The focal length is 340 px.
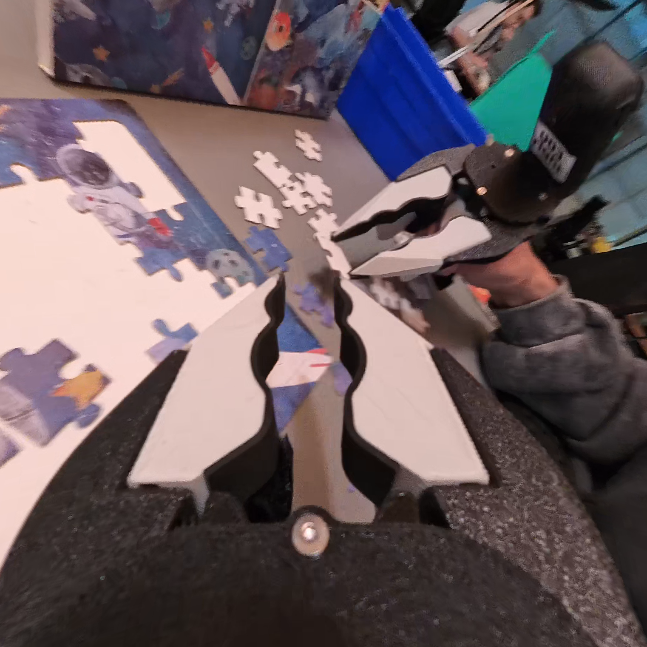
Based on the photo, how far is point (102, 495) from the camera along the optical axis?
0.060 m

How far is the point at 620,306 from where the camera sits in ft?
3.520

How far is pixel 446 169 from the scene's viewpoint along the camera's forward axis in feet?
0.853

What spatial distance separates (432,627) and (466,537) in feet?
0.042

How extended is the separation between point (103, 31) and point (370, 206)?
18.4 cm

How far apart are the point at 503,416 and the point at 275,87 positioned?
1.099 feet

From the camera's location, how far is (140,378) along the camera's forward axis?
150 mm

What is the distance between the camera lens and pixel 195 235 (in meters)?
0.203

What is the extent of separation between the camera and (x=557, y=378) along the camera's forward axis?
0.347 m

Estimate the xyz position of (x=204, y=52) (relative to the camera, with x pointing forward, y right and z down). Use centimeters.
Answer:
(22.7, -8.2, -18.7)

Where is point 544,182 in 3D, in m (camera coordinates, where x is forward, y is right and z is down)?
(0.252, 0.162, -0.105)

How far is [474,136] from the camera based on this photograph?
55.0cm

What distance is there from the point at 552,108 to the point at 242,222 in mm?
206

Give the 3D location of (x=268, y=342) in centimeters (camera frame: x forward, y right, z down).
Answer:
(10.1, -1.6, 0.5)

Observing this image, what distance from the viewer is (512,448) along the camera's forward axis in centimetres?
7.0

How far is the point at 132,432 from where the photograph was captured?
0.233 feet

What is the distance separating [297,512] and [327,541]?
0.134 m

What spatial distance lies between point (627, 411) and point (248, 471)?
16.58 inches
